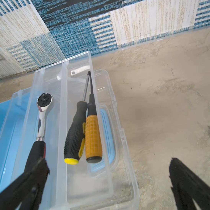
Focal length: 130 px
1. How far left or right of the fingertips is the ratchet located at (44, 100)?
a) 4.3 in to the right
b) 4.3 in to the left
b)
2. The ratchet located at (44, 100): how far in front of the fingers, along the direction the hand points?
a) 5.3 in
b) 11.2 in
a)
